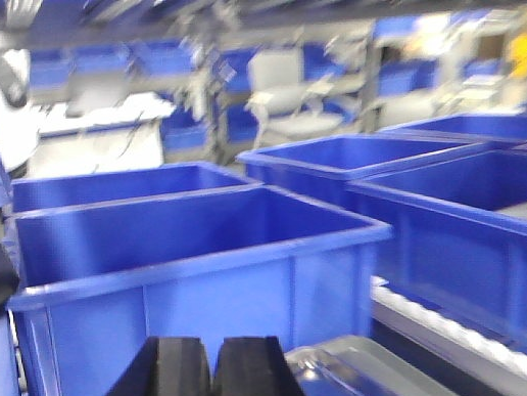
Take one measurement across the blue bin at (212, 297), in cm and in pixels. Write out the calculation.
Real span ≈ 45.8 cm
Opposite edges: (17, 324), (369, 276)
Span in the image = √((369 - 17)² + (324 - 276)²) = 355 px
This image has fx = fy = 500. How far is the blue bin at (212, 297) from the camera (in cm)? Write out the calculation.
Depth = focal length · real span / span in the image = 500 · 45.8 / 355 = 64.5 cm
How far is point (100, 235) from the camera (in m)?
0.883
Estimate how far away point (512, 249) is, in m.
0.651
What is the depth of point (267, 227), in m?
0.978
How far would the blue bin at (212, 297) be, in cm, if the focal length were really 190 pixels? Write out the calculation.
Depth = focal length · real span / span in the image = 190 · 45.8 / 355 = 24.5 cm
